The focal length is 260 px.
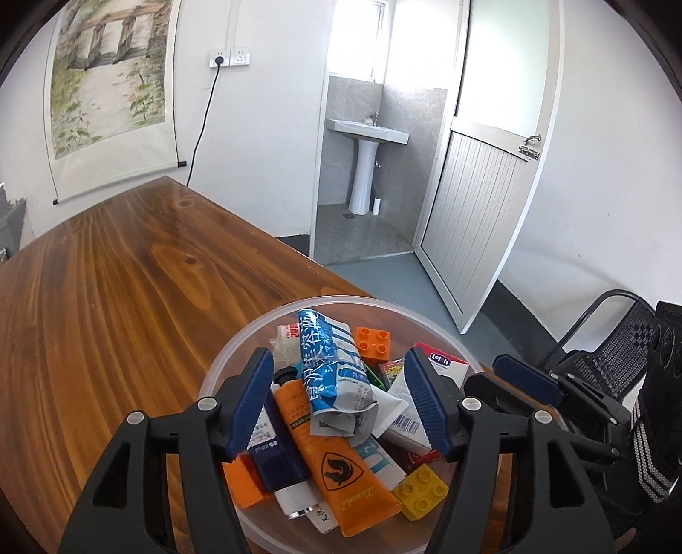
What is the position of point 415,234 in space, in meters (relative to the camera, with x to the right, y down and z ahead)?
(0.563, -0.358, 1.785)

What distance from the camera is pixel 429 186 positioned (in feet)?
5.069

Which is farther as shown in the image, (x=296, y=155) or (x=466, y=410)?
(x=296, y=155)

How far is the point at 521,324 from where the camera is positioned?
1.166 metres

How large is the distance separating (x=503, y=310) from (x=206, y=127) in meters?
1.762

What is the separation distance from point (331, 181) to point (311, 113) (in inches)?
46.15

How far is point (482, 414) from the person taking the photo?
0.066m

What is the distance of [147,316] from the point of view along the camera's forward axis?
0.234m

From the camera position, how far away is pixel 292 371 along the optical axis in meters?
0.158

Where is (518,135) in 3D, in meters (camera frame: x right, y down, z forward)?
(0.739, -0.606, 0.741)

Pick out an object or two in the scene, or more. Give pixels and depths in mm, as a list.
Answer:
- orange tube (323, 452): 123 mm
- wooden bench (127, 290): 257 mm
- crumpled blue-and-white packet (330, 375): 136 mm
- dark blue tube (272, 443): 125 mm

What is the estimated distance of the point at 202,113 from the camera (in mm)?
822

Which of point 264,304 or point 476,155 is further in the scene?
point 476,155

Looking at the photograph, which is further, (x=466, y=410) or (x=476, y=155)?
(x=476, y=155)

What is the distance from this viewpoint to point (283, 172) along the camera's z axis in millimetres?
1151

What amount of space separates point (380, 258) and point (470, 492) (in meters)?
1.739

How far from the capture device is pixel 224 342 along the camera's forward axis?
0.228m

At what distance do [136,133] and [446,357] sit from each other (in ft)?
4.249
